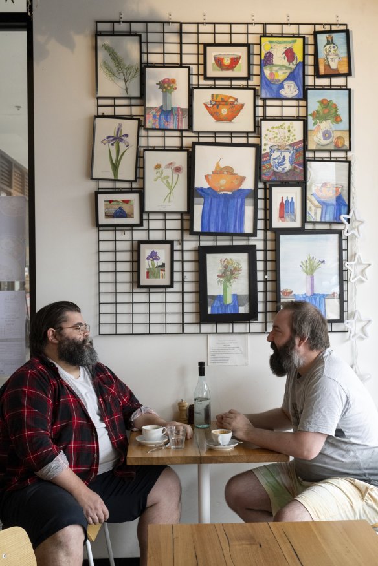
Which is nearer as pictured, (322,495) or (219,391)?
(322,495)

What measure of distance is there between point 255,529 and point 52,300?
164 centimetres

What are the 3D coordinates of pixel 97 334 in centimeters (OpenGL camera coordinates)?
(-46, -26, -278)

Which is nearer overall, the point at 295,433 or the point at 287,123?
the point at 295,433

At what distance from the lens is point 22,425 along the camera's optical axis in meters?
2.12

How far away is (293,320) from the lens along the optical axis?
2.39m

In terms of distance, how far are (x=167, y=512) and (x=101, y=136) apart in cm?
183

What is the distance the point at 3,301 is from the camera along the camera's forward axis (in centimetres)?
288

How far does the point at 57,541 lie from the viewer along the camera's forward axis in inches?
75.8

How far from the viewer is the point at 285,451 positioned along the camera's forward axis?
216 cm

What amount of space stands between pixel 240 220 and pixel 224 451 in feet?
3.90

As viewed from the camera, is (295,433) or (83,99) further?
(83,99)

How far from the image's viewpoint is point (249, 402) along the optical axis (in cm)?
282

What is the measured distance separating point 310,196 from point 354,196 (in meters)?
0.23

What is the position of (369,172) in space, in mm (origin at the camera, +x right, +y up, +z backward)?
(944, 578, -2877)

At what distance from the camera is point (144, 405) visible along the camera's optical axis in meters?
2.80

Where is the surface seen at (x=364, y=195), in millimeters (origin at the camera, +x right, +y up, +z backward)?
(920, 459, -2875)

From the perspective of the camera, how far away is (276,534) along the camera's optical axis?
151 cm

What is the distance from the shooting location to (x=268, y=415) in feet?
8.53

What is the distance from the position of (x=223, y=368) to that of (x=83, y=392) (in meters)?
0.76

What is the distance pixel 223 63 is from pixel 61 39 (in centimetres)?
84
